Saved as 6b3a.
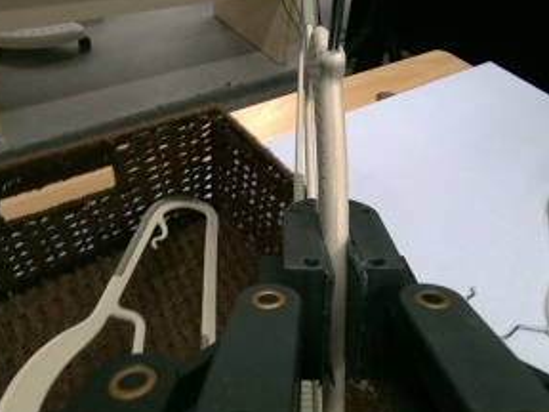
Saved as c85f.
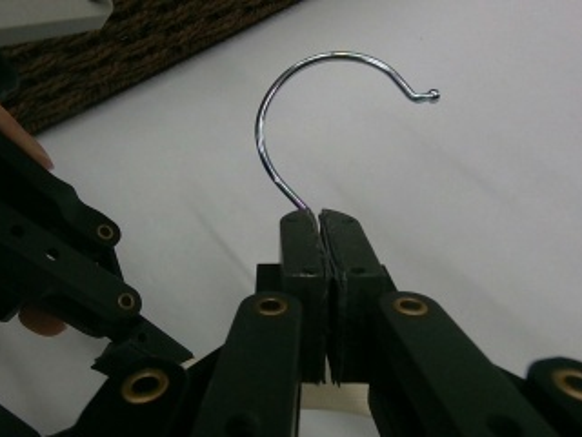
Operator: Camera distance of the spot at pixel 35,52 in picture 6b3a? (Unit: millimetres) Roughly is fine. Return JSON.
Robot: {"estimate_mm": 1689}
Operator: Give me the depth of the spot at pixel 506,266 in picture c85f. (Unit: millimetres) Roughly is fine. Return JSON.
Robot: {"estimate_mm": 168}
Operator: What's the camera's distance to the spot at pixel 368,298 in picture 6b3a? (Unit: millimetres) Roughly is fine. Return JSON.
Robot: {"estimate_mm": 78}
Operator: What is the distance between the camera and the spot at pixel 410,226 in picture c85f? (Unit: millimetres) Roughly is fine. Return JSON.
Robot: {"estimate_mm": 180}
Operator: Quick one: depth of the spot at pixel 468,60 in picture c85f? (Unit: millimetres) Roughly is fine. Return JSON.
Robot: {"estimate_mm": 233}
